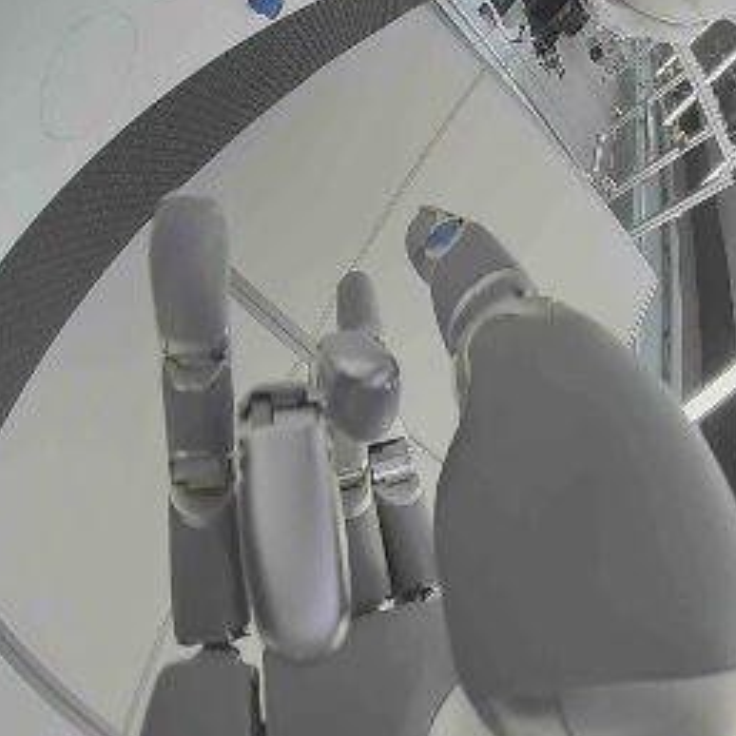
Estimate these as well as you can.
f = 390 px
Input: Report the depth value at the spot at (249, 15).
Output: 0.3 m
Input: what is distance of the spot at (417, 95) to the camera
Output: 1.4 m
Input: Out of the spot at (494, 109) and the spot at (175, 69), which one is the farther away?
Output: the spot at (494, 109)
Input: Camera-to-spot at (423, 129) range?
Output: 1.4 m
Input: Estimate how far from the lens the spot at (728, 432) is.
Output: 1.8 m
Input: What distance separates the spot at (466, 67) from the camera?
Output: 1.4 m
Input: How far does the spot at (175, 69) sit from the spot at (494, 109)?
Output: 1.4 m
